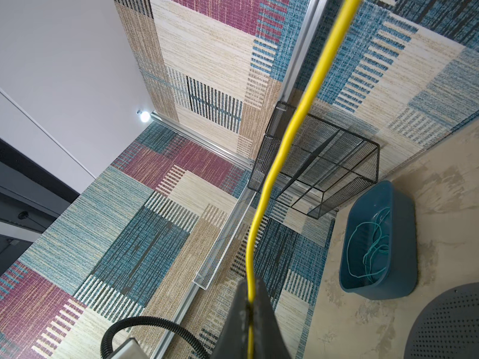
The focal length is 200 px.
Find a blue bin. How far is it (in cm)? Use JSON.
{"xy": [394, 282], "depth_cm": 35.5}
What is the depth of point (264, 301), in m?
0.078
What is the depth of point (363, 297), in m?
0.475
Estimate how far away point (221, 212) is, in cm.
83.9
